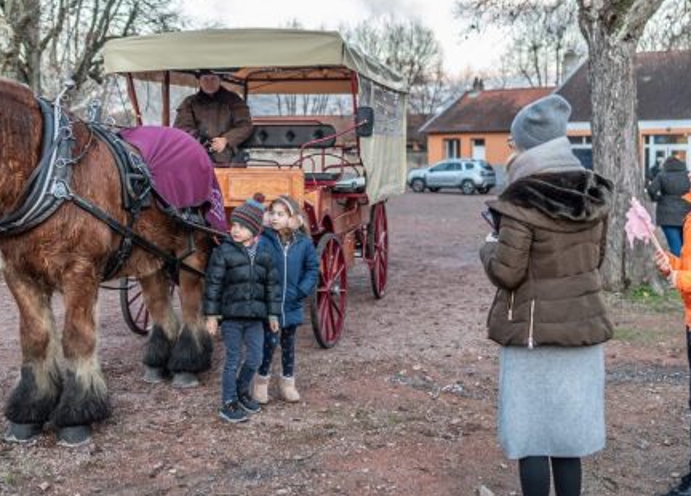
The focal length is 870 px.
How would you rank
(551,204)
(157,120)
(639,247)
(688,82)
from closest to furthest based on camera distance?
(551,204) → (157,120) → (639,247) → (688,82)

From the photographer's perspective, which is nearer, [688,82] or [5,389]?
[5,389]

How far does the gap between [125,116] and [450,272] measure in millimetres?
6005

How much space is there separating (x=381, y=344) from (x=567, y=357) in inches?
165

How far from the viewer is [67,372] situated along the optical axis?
4853 mm

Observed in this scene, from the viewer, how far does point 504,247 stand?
3.24 metres

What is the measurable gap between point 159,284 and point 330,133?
3143mm

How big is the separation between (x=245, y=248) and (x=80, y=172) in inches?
42.7

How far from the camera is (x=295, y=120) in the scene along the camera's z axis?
8909 mm

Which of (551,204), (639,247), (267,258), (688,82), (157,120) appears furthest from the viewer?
(688,82)

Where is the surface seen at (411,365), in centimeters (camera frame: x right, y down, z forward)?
(51, 89, 670)

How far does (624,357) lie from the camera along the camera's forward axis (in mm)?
7011

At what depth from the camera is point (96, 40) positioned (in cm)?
2459

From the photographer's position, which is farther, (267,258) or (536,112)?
(267,258)

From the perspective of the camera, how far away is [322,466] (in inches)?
180

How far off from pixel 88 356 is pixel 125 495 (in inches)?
37.6

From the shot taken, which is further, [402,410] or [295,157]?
[295,157]

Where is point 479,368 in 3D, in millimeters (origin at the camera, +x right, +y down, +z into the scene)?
(1005, 902, 6622)

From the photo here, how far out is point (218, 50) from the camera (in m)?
6.94

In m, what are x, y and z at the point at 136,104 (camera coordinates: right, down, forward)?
(-1.86, -1.27, 7.63)

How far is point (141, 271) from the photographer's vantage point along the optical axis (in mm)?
5642

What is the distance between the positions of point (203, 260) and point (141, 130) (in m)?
1.04

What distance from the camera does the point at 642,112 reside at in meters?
38.3
